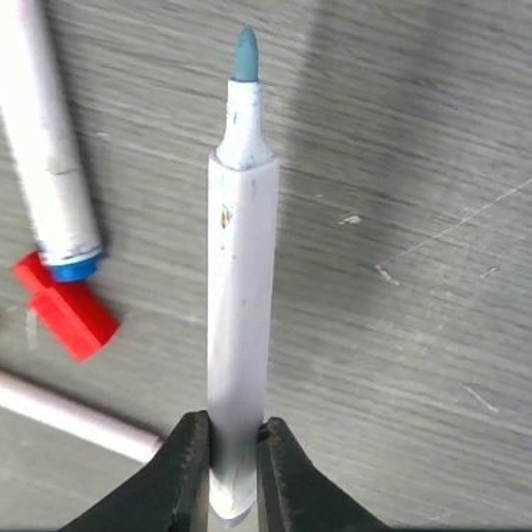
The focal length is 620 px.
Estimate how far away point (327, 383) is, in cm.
18.6
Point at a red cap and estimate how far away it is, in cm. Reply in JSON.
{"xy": [66, 307], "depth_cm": 17.6}
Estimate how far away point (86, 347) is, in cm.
18.1
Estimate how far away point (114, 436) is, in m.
0.20
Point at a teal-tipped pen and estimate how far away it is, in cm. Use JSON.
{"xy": [244, 72], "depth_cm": 9.9}
